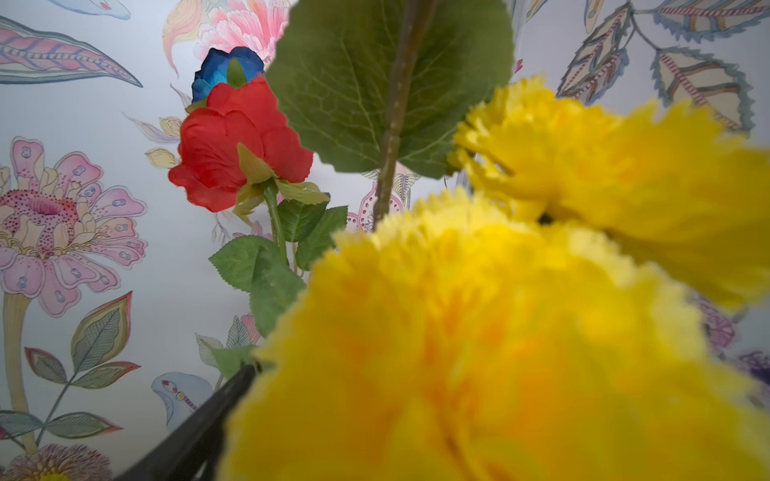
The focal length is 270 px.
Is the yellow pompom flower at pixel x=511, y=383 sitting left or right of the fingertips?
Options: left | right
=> right
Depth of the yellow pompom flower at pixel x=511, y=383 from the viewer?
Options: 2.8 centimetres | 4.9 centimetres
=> 4.9 centimetres
